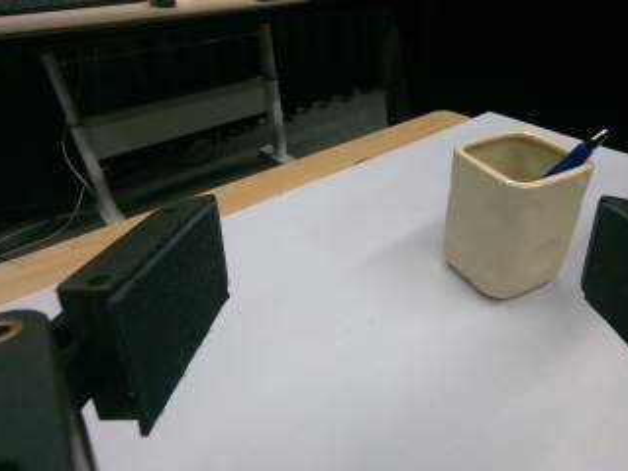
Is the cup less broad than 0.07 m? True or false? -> False.
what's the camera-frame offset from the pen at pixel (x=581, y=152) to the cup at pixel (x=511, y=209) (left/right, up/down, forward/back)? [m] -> 0.06 m to the left; 0.04 m down; 0.02 m back.
